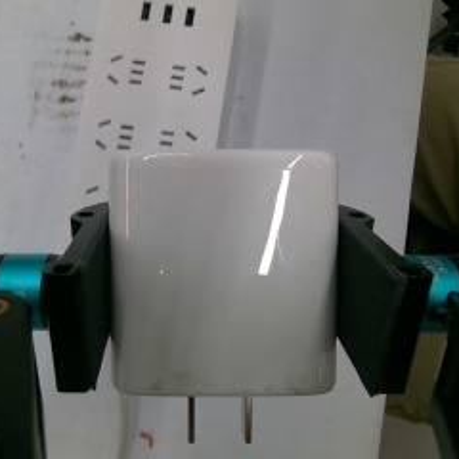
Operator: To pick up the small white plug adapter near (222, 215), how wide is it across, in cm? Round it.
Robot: 4 centimeters
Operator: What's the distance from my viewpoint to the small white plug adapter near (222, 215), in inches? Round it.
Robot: 3 inches
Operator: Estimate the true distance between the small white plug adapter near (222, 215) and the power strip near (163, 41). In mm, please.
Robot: 218 millimeters
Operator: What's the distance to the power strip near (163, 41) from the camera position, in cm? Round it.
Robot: 26 centimeters
